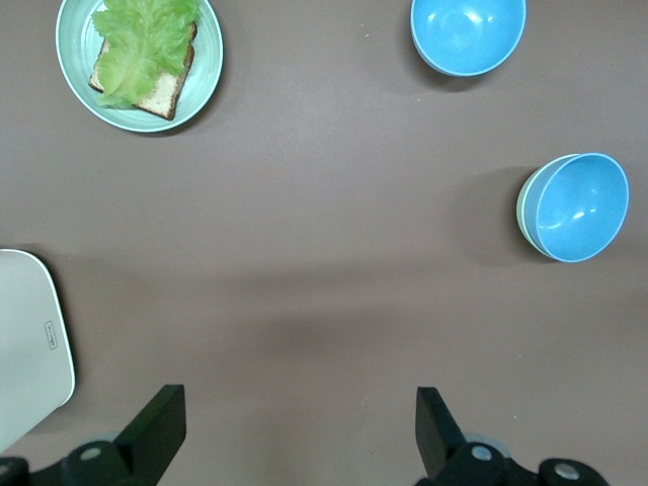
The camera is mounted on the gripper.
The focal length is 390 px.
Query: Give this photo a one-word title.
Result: Tabletop
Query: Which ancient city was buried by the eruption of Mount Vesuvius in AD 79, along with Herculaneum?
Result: Pompeii
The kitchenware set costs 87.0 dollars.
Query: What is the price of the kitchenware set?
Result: The kitchenware set costs 87.0 dollars.
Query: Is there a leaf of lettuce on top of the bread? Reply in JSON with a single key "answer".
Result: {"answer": "yes"}
Query: Give me the range from the camera to the spot at <99, 37>. In mm, please. A rough figure will do.
Result: The camera is 477 mm from the spot at <99, 37>.
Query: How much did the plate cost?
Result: Can't tell from the photo.
Query: Could you estimate how far the blue bowl at <577, 206> is from the camera in mm? A rough figure will do.
Result: The camera is 518 mm from the blue bowl at <577, 206>.
